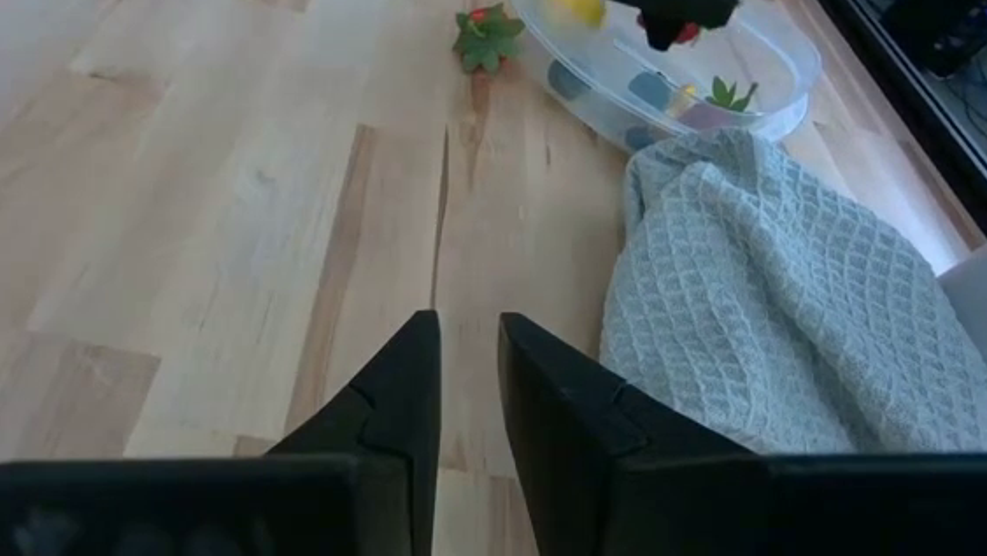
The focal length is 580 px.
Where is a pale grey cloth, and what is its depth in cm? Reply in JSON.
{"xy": [784, 328], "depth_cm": 19.4}
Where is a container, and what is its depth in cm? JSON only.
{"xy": [616, 81], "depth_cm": 28.3}
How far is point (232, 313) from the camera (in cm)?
20.1
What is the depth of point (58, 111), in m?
0.234
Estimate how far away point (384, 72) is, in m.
0.305
